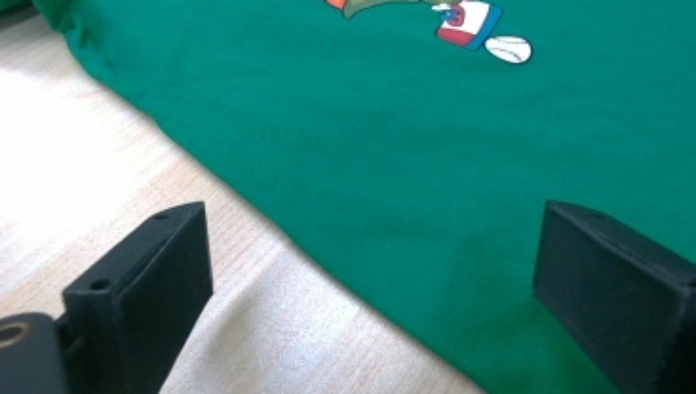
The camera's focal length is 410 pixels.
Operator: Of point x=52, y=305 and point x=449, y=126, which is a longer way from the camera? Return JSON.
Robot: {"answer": "point x=449, y=126"}
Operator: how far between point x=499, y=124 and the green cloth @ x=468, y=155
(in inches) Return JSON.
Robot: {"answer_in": 0.8}
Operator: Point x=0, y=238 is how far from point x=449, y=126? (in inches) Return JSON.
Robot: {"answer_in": 7.0}
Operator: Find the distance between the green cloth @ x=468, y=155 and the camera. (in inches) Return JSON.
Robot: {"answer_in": 6.5}
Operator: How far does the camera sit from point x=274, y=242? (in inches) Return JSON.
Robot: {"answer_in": 5.9}
